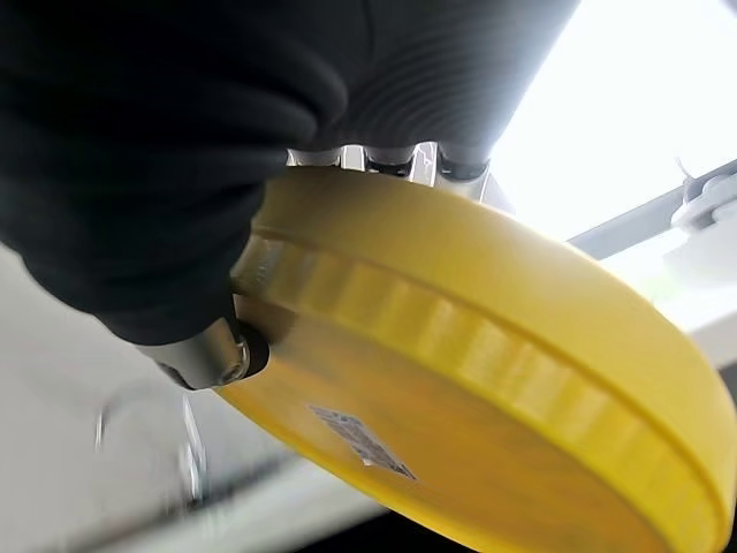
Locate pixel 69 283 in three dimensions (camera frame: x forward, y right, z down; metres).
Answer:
(0.067, -0.052, -0.002)

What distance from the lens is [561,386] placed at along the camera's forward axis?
82 millimetres

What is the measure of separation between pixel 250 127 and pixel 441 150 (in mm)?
70

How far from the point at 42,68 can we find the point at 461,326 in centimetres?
8.1

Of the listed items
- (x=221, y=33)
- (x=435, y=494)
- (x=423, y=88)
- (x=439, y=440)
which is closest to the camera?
(x=221, y=33)

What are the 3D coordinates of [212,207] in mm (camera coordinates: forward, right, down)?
(63, -24, -15)

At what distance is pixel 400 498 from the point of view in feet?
0.673

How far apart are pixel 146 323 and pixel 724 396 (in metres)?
0.150

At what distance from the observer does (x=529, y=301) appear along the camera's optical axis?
0.083 m

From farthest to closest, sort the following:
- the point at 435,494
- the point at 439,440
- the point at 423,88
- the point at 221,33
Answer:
the point at 435,494 → the point at 439,440 → the point at 423,88 → the point at 221,33

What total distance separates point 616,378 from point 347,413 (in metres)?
0.085

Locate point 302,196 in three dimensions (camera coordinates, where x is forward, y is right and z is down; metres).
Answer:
(0.099, -0.013, -0.027)

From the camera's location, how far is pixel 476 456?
0.114m

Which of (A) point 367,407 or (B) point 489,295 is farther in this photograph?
(A) point 367,407

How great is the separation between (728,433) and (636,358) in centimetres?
4.1

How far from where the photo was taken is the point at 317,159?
0.108 metres

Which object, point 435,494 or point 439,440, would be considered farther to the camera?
point 435,494

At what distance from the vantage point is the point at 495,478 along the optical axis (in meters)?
0.122

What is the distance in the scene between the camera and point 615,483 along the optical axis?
0.085 metres

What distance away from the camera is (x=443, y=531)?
19.8 cm

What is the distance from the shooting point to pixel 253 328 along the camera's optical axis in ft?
0.372

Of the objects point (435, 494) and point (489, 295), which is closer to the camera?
point (489, 295)

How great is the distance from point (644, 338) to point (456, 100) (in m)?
0.072
